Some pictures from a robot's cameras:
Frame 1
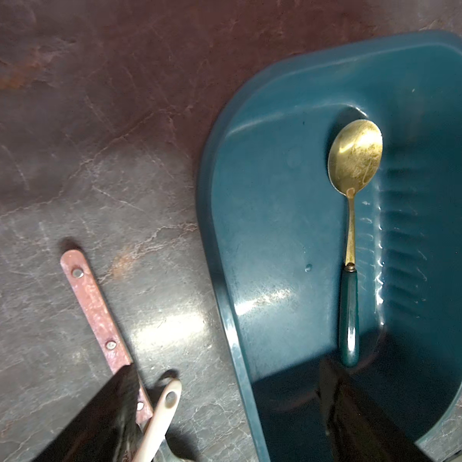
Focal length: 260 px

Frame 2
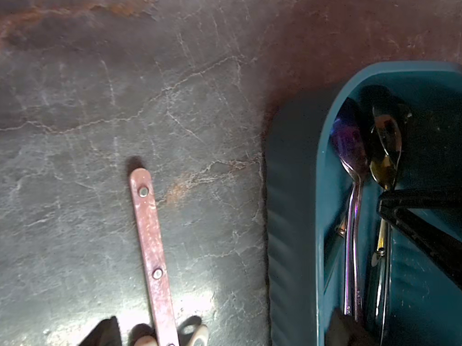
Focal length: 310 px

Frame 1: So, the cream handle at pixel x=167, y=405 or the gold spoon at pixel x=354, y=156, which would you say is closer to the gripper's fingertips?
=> cream handle
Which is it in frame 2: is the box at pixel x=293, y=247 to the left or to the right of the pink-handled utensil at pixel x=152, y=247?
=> right
